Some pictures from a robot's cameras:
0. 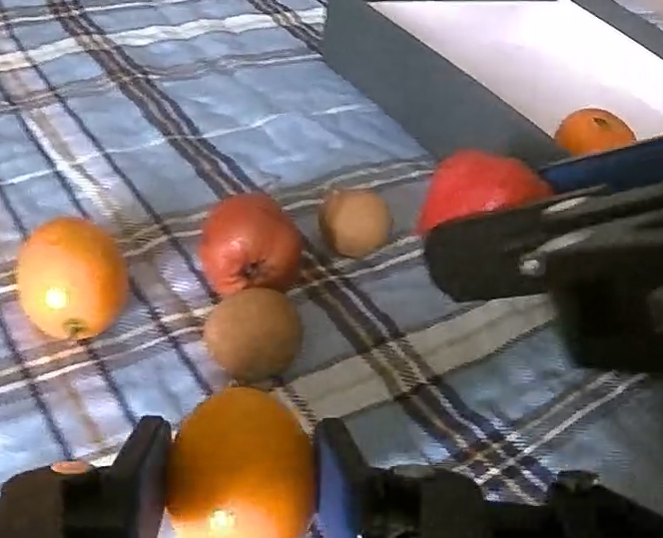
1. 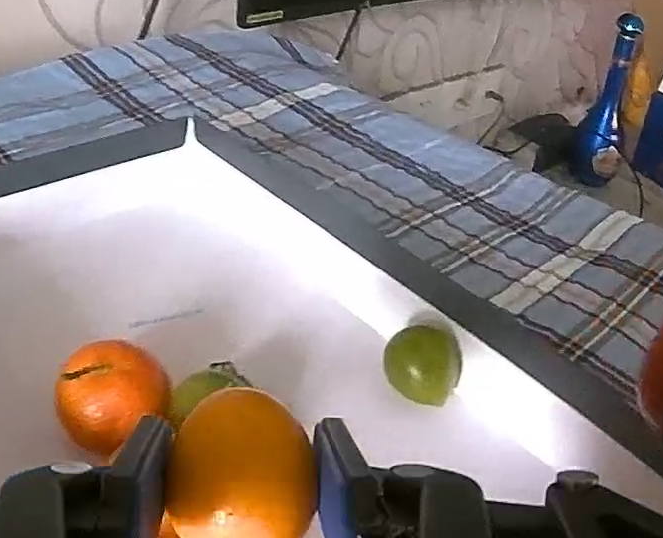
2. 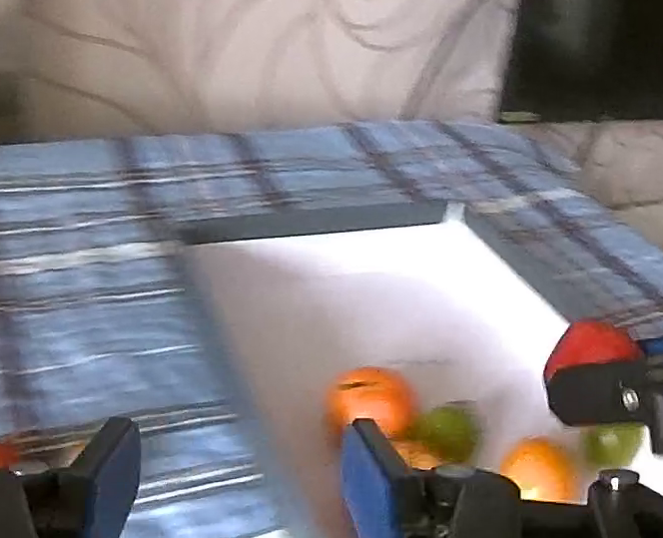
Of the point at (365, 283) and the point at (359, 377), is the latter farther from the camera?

no

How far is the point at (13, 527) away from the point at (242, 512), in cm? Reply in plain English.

Straight-line distance, the point at (13, 527) to the point at (242, 512): 21 cm.

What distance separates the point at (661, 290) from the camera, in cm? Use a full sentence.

The z-distance from the camera to the point at (661, 290) is 47 cm.

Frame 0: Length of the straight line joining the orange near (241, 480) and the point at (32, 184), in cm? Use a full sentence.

The straight-line distance between the orange near (241, 480) and the point at (32, 184) is 16 cm.

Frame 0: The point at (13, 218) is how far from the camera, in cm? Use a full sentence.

The camera's distance to the point at (13, 218) comes out to 23 cm.

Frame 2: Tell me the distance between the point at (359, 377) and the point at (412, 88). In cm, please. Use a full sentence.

distance from the point at (359, 377) to the point at (412, 88) is roughly 53 cm

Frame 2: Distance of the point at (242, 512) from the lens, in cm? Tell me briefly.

The depth of the point at (242, 512) is 28 cm.

